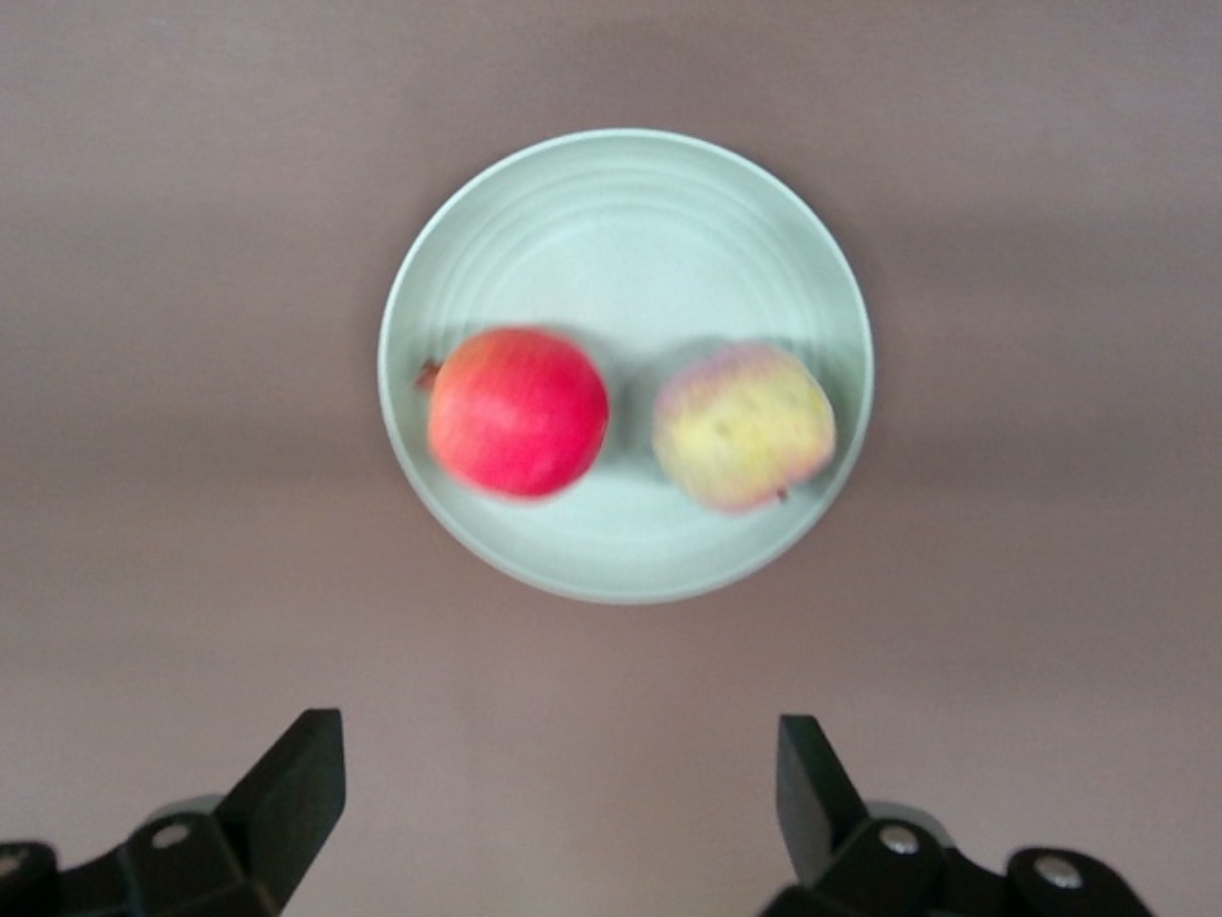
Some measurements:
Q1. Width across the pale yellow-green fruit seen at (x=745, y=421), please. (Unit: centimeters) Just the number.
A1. 7.5

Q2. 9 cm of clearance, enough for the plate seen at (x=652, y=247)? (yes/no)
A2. No

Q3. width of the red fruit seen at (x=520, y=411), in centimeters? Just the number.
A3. 7.5

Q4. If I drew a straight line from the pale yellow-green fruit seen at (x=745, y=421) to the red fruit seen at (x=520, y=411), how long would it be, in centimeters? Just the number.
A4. 9.2

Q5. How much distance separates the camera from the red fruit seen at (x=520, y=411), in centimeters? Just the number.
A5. 30.2

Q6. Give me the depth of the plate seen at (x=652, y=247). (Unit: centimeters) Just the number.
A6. 34.0

